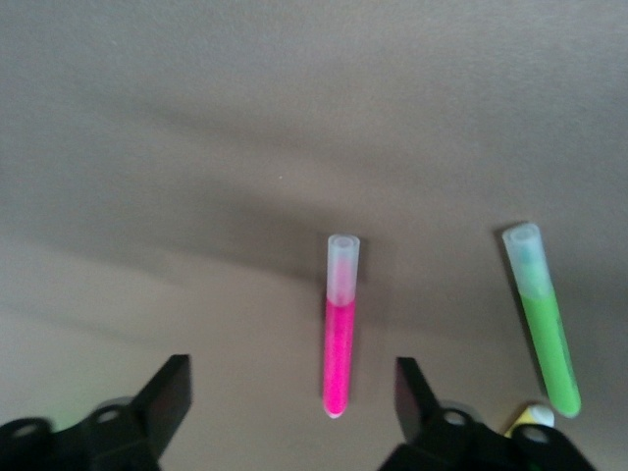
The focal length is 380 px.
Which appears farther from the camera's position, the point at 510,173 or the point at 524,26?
the point at 510,173

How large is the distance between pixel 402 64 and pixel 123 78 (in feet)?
0.398

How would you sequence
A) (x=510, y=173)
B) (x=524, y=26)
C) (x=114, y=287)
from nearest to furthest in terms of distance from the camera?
(x=524, y=26) < (x=510, y=173) < (x=114, y=287)

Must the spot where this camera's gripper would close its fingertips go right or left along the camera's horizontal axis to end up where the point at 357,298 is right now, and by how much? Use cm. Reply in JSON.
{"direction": "right", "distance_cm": 3.3}

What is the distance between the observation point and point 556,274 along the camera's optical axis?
0.187 meters

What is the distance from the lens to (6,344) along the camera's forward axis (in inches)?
10.72

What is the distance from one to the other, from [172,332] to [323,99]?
174mm

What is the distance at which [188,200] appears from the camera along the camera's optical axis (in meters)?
0.194

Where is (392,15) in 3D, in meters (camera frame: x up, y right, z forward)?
(0.085, 0.028, 0.142)

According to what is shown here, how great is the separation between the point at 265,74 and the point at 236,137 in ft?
0.103

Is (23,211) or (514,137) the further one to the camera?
(23,211)

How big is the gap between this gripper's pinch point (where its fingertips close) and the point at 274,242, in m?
0.071

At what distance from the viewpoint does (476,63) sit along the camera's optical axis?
14.7 centimetres

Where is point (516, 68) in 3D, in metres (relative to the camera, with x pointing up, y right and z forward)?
(0.066, 0.077, 0.146)

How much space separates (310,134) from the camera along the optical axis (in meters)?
0.169

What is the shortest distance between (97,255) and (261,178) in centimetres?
11.5

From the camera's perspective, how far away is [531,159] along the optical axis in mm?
162

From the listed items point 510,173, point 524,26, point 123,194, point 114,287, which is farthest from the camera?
point 114,287

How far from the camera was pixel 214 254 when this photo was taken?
209 mm

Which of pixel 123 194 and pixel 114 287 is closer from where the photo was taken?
pixel 123 194

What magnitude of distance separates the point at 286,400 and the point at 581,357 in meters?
0.183

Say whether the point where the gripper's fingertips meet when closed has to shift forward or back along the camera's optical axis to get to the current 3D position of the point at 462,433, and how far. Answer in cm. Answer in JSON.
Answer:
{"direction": "back", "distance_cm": 6.4}

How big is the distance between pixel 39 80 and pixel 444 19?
17.8 centimetres

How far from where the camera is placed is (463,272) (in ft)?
0.636

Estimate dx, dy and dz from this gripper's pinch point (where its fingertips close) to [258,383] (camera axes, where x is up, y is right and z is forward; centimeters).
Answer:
(-3.5, -2.9, 9.3)

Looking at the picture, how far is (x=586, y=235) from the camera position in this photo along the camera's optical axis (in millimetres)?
175

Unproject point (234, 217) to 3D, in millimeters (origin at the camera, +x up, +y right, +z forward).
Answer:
(11, -43, 195)
